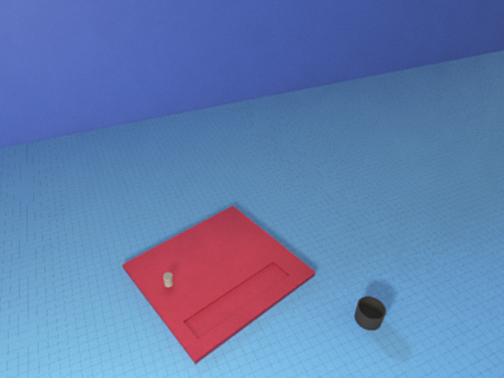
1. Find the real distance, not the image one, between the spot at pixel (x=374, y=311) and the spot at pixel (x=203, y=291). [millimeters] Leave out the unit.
229
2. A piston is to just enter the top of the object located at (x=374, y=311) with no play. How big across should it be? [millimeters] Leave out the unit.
33
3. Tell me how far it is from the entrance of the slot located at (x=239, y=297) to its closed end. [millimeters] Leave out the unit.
4
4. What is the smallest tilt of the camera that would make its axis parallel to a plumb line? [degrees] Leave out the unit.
52
